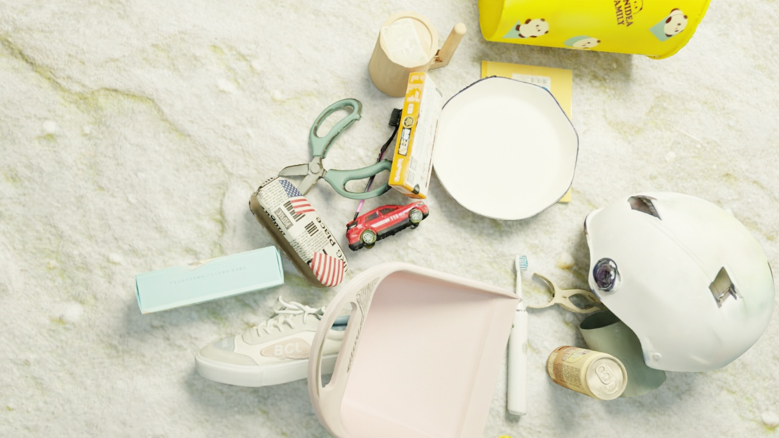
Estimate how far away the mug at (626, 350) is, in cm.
78.7
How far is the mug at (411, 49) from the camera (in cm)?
77.2
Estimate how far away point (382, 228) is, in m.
0.741
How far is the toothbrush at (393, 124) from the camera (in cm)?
77.4
